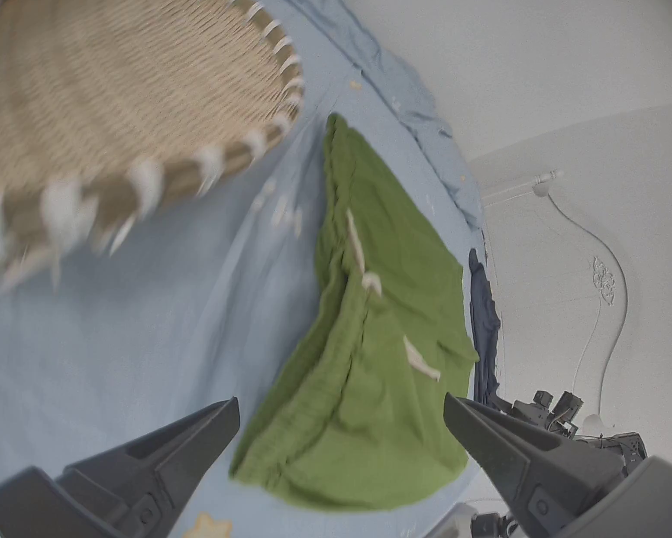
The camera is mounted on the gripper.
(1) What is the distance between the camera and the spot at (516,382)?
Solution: Roughly 700mm.
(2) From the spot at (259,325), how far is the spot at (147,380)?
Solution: Roughly 76mm.
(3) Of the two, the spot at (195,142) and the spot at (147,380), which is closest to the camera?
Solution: The spot at (147,380).
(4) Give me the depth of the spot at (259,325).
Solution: Roughly 144mm.
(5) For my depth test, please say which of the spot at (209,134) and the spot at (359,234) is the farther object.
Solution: The spot at (359,234).
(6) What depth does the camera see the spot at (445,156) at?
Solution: Roughly 637mm.
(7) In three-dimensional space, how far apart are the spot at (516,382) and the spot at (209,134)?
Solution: Roughly 1159mm.
